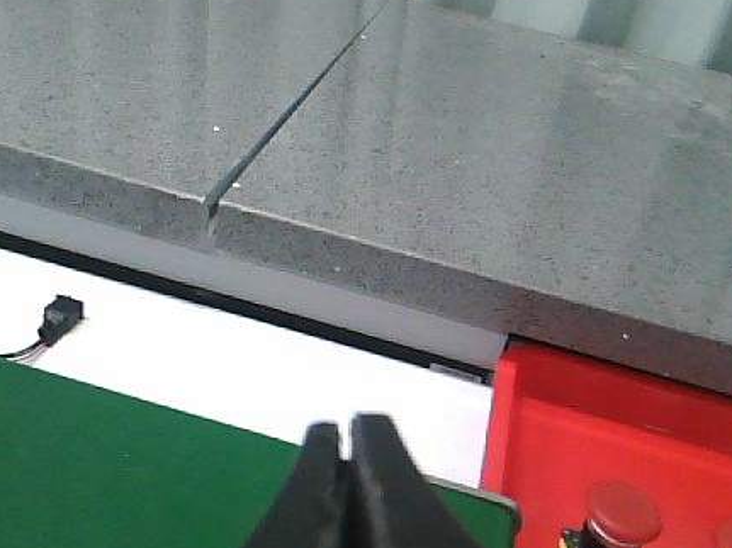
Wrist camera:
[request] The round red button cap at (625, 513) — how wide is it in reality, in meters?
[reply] About 0.04m.
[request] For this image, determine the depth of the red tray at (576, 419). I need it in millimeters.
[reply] About 585mm.
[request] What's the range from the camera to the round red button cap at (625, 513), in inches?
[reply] About 16in.
